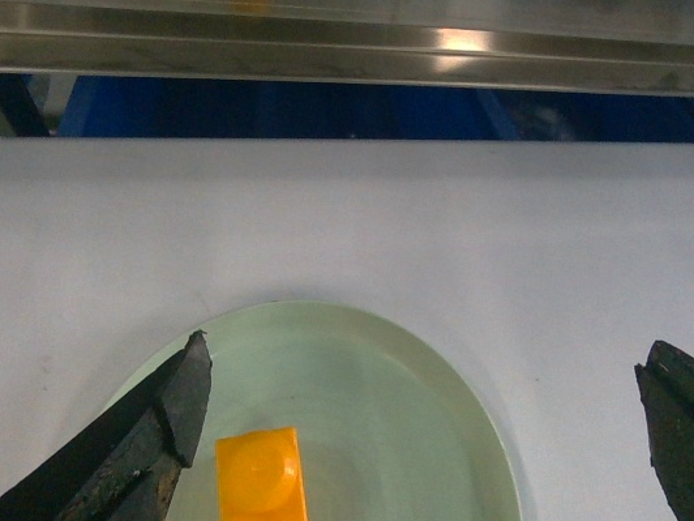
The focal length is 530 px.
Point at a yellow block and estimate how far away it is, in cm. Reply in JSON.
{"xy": [261, 494], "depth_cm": 16.9}
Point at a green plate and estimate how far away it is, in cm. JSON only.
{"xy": [377, 422], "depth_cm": 24.3}
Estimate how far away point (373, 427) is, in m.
0.242
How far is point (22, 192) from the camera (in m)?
0.274
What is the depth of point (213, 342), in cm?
23.9
